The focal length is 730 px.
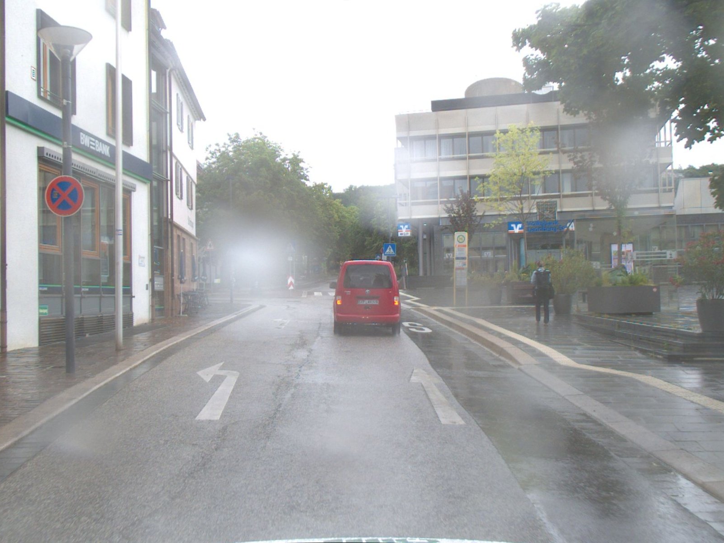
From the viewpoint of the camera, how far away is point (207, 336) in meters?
17.8

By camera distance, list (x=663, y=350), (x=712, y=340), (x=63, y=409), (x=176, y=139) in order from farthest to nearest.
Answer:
1. (x=176, y=139)
2. (x=663, y=350)
3. (x=712, y=340)
4. (x=63, y=409)

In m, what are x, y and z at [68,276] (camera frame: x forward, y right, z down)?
(17.08, -6.94, 0.11)

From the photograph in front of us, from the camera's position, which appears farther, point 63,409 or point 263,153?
point 263,153

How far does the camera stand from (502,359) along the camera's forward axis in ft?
48.0

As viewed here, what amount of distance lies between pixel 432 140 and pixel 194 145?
114 feet

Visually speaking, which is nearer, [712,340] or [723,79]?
[723,79]

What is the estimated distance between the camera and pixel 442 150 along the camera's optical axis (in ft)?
210

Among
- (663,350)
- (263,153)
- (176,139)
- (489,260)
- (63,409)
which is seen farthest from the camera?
(263,153)

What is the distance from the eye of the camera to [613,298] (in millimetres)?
19831

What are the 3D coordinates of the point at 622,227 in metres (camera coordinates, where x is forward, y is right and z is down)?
(20.52, 7.25, -1.17)

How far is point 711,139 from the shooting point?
9.70m

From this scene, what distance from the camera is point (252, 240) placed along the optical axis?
48.9 m

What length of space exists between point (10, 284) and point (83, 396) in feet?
20.5

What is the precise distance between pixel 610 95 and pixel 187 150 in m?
23.1

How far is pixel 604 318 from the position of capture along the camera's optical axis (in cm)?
1878

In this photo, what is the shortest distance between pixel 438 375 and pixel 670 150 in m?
54.0

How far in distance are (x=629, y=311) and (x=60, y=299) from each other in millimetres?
14446

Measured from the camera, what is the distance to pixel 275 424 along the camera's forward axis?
7354mm

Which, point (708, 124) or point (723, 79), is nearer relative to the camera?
point (723, 79)

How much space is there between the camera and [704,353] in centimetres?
1249

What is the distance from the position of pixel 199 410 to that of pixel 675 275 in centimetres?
941

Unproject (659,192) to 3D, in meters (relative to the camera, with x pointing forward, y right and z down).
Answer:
(58.71, 23.67, -5.96)
